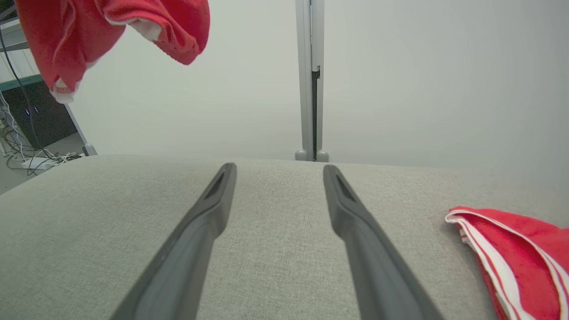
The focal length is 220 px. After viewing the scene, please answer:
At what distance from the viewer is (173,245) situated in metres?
0.07

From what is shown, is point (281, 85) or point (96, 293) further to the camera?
point (281, 85)

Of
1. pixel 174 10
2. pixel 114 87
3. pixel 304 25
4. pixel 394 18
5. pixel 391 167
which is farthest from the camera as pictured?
pixel 114 87

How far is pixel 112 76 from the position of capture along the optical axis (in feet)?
2.53

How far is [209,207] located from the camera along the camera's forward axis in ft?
0.26

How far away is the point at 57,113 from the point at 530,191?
8.615 ft

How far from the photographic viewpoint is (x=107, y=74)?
770 mm

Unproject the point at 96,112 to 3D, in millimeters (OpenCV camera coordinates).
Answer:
(-763, -193, 875)

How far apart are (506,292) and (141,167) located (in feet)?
1.90

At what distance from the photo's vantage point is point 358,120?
64.7 centimetres

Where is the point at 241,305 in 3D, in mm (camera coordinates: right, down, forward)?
(-40, 134, 203)

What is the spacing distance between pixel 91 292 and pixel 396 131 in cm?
70.3

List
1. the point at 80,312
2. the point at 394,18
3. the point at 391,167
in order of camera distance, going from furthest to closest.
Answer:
the point at 394,18, the point at 391,167, the point at 80,312

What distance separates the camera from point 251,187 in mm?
366

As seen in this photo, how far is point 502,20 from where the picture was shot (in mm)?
456

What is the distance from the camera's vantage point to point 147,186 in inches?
15.38

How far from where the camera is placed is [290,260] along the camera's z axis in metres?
0.24

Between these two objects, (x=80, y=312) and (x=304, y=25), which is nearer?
(x=80, y=312)

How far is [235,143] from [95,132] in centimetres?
66.5

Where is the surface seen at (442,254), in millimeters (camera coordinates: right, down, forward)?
(168, 101, 232)

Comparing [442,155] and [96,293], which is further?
[442,155]

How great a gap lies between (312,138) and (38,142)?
220.5 centimetres

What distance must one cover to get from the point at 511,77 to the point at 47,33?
815 millimetres
